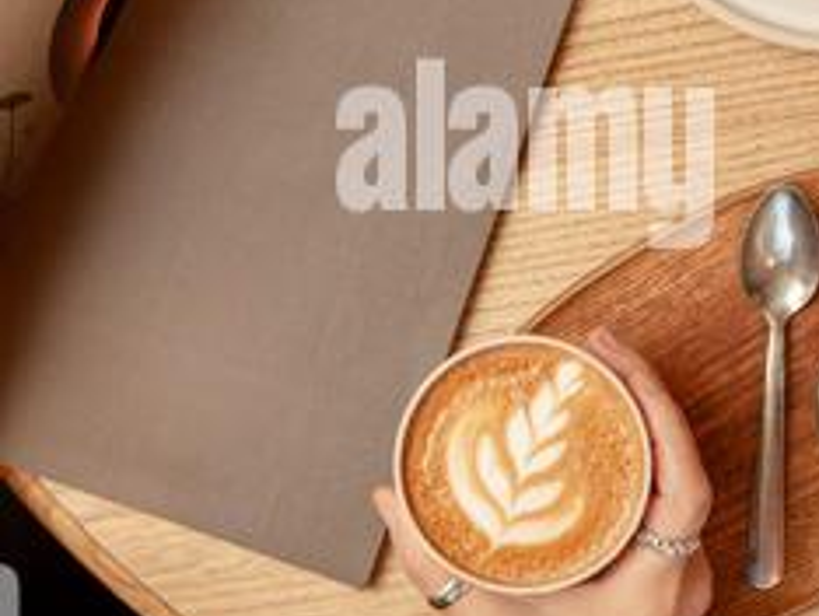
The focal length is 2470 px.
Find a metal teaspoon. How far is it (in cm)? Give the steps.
Pixel: (778, 299)
Edge pixels: (764, 589), (785, 187)
Size in the image = √((785 - 764)² + (589 - 187)²) = 403 px
Physical size ≈ 14.2 cm
Distance = focal length · physical size / size in the image = 2470 · 14.2 / 403 = 87.0 cm
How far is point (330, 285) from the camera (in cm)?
88.6
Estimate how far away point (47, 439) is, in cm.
88.0
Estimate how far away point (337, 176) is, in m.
0.888
